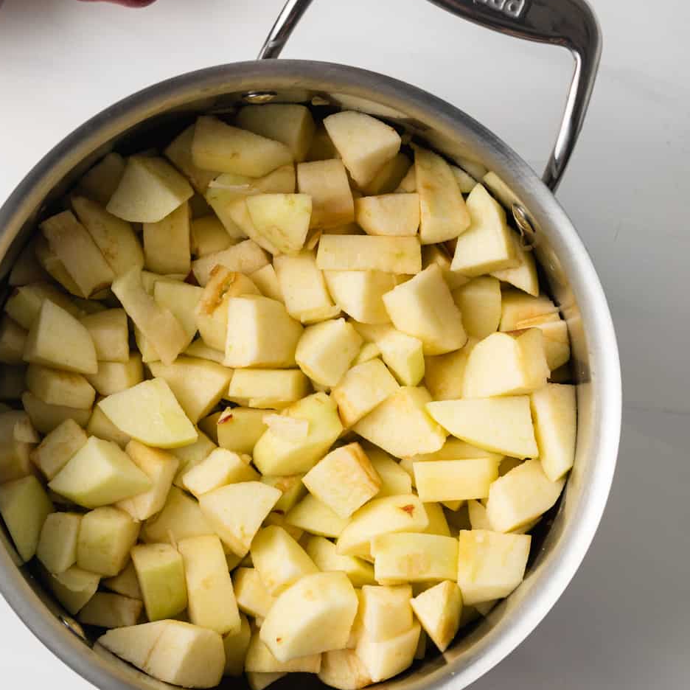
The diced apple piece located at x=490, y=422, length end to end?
~37 millimetres
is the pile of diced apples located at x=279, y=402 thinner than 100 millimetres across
nope
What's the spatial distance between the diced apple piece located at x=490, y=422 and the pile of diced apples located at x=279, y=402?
~73 millimetres
